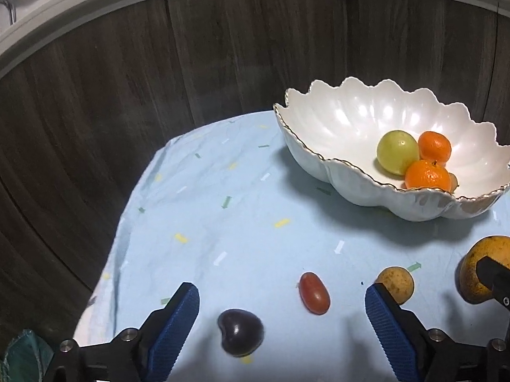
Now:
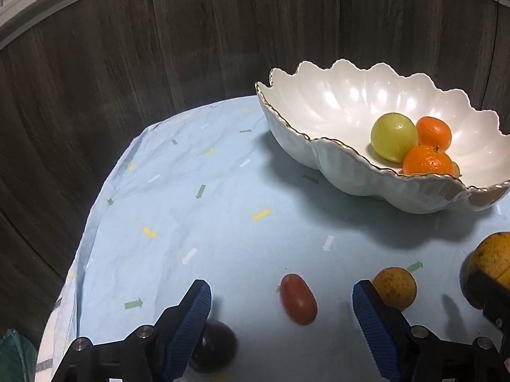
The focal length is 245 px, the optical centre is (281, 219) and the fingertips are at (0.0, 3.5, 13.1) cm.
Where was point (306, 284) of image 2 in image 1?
[320, 281]
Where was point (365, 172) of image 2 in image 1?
[370, 187]
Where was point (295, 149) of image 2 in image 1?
[310, 166]
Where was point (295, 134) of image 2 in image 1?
[311, 154]
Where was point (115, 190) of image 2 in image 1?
[145, 199]
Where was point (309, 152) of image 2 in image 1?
[322, 169]
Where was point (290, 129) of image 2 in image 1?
[306, 149]
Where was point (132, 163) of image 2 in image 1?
[159, 175]
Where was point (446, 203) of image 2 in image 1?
[439, 211]
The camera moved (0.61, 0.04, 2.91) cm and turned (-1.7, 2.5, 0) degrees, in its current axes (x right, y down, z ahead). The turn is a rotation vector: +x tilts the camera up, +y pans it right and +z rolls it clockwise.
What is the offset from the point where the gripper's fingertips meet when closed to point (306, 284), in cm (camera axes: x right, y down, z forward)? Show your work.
Match in image 1: (320, 281)
Lens distortion: too large to triangulate
Estimated depth ≈ 13.9 cm
Right of the camera = (x − centre x) × depth ÷ focal length = (306 − 281) × 13.9 ÷ 245 = 1.4 cm
Down from the camera = (y − centre y) × depth ÷ focal length = (284 − 219) × 13.9 ÷ 245 = 3.7 cm
Offset = (right, down, depth) − fingertips = (1.4, 3.7, 13.9) − (0.0, 3.5, 13.1) = (1.4, 0.2, 0.8) cm
Would closing now pinch that exact spot? maybe
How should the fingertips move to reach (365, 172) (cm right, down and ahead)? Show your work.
Match in image 1: (370, 187)
Lens distortion: small
Corrected for the turn = (370, 187) rotated by (1.7, -2.5, 0) degrees = (358, 180)
Parallax in y = 180 − 172 = 8 px, too small to triangulate
Estimated depth ≈ 13.3 cm
Right of the camera ≈ 4.9 cm
Down from the camera ≈ -2.7 cm
Offset = (right, down, depth) − fingertips = (4.9, -2.7, 13.3) − (0.0, 3.5, 13.1) = (4.9, -6.2, 0.2) cm
Would closing now pinch that exact spot? no
